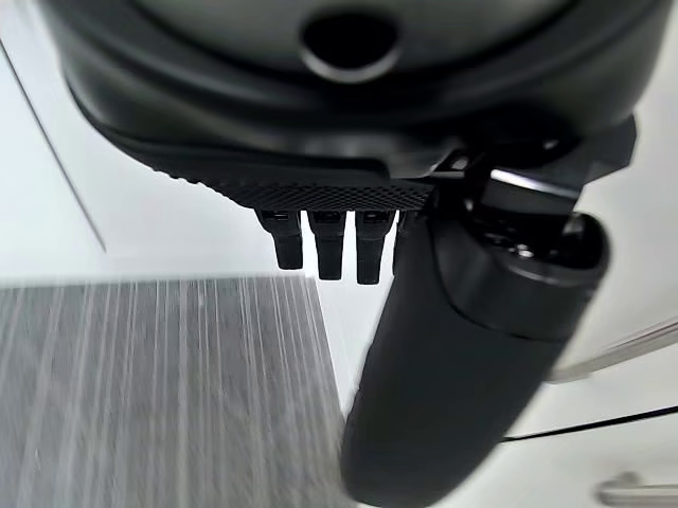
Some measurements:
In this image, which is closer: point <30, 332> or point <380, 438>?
point <380, 438>
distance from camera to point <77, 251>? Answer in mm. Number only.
552
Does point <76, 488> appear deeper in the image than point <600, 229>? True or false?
true
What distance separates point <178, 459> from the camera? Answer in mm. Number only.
494
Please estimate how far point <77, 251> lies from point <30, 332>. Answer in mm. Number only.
145
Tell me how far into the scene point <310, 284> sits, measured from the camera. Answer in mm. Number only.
734
